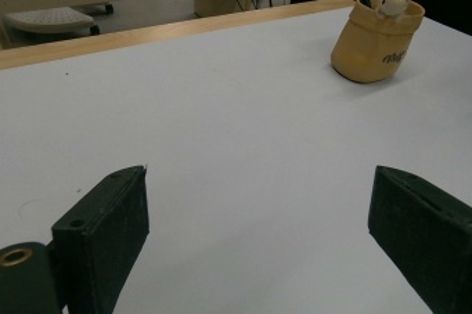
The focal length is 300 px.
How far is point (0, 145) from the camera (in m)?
0.249
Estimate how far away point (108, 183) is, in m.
0.086
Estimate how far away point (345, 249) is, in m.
0.204
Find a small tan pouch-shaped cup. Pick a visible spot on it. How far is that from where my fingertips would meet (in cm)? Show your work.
Where the fingertips would meet: pixel (252, 186), depth ≈ 11.4 cm
Small tan pouch-shaped cup: pixel (373, 44), depth ≈ 32.6 cm
Ahead = object depth - fingertip depth = 32.6 - 11.4 = 21.2 cm
Right of the fingertips ≈ 14.9 cm
Down from the fingertips ≈ -14.0 cm
Distance = √(ahead² + right² + down²) = √(21.2² + 14.9² + (-14.0)²) = 29.5 cm
